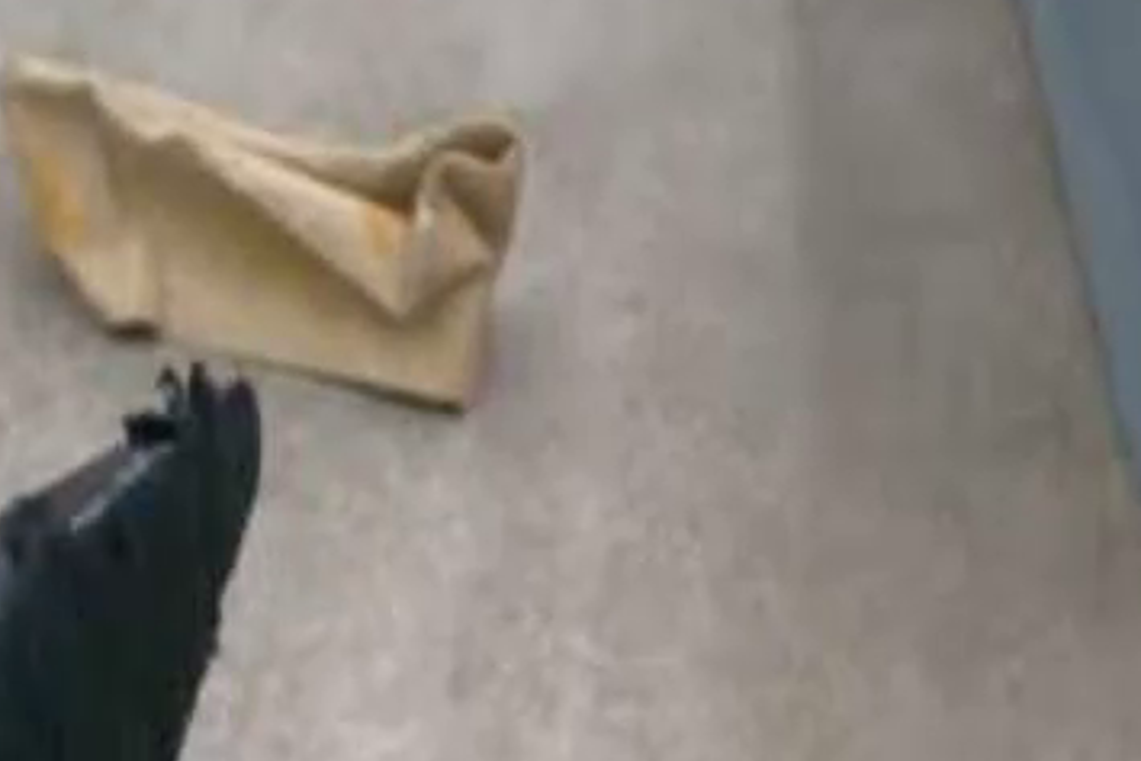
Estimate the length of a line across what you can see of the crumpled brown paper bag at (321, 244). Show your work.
Physical span ≈ 17.0 cm
Edge pixels: (27, 205), (501, 268)
Apparent span = √((501 − 27)² + (268 − 205)²) = 478 px
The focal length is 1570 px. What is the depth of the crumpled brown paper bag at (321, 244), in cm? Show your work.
Depth = focal length × physical span / apparent span = 1570 × 17.0 / 478 = 55.8 cm
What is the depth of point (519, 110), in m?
0.714
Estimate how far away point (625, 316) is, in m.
0.630
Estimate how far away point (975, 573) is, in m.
0.571
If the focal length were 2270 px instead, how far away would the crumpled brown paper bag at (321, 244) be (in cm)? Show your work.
Depth = focal length × physical span / apparent span = 2270 × 17.0 / 478 = 80.7 cm
